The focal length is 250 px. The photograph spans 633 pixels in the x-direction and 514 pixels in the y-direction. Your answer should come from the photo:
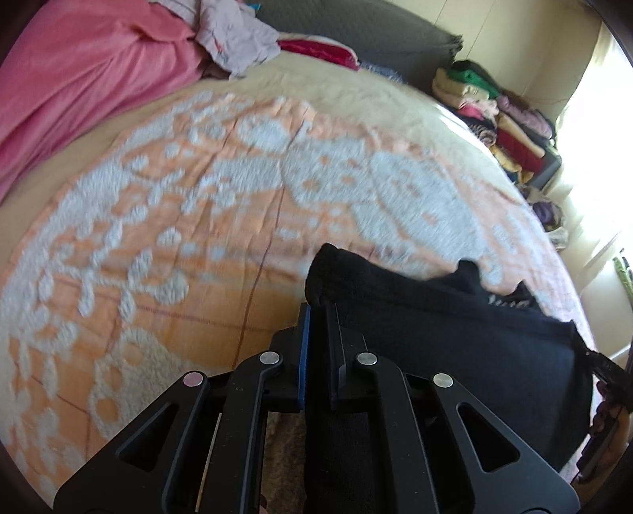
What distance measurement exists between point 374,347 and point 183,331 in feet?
0.344

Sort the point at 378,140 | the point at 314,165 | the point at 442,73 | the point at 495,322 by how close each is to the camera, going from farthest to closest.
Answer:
1. the point at 442,73
2. the point at 378,140
3. the point at 314,165
4. the point at 495,322

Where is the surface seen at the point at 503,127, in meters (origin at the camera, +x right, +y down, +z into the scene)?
(1.207, -0.829, 1.064)

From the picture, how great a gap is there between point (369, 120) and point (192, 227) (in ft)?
1.412

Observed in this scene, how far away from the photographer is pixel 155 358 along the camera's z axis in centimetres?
10.3

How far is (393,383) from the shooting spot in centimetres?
6.3

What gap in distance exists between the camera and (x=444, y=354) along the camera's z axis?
0.428ft

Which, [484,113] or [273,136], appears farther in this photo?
[484,113]

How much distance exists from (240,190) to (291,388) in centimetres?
18.0

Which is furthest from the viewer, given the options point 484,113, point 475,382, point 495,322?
point 484,113

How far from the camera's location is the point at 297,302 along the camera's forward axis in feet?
0.496

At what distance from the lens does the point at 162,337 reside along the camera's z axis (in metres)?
0.111

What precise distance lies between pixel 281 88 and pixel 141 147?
1.222ft

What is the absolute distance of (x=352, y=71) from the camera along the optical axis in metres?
0.902

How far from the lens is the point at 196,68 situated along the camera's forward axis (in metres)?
0.352

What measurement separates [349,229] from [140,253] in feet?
0.542

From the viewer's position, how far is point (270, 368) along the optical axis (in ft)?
0.234

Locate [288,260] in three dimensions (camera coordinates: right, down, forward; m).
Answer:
(-0.019, 0.002, 0.167)

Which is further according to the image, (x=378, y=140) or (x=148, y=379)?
(x=378, y=140)

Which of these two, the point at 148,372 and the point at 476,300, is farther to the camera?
the point at 476,300

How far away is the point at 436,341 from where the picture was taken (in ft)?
0.442

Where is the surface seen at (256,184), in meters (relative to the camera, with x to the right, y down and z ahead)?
(-0.056, -0.066, 0.214)

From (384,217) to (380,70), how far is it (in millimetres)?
1568
